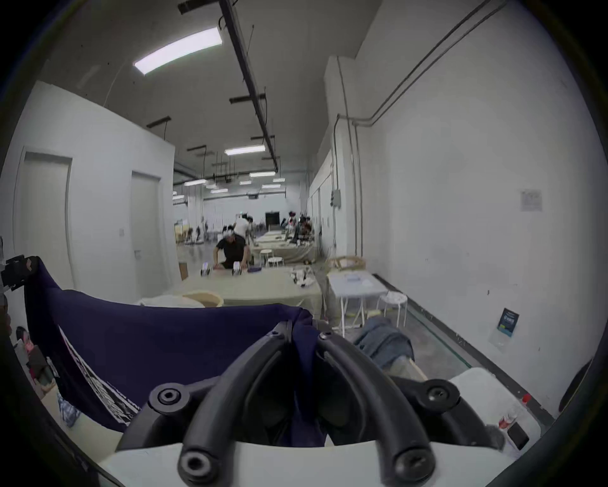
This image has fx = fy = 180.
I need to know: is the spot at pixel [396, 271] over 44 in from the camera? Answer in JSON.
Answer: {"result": true}
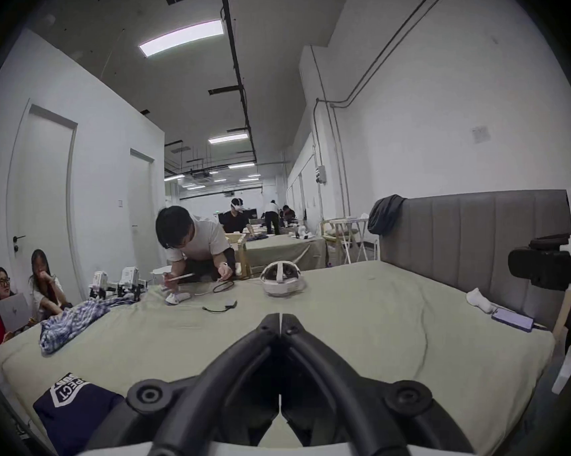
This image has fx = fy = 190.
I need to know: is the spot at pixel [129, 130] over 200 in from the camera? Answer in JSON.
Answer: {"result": false}
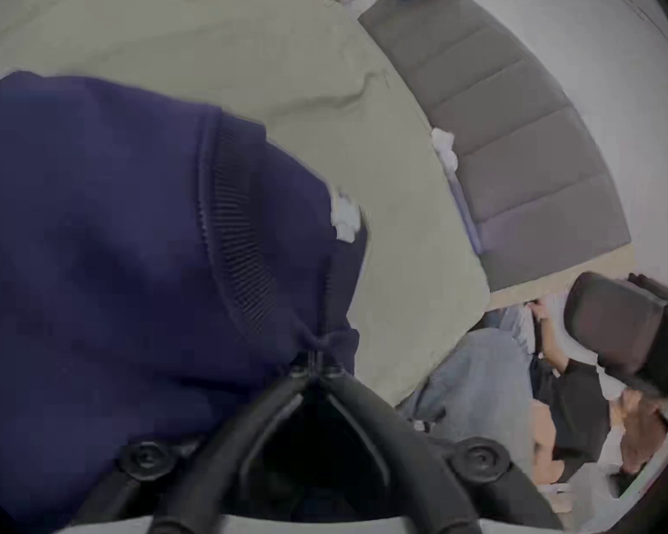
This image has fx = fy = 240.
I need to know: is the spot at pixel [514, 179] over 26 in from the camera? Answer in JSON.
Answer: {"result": false}
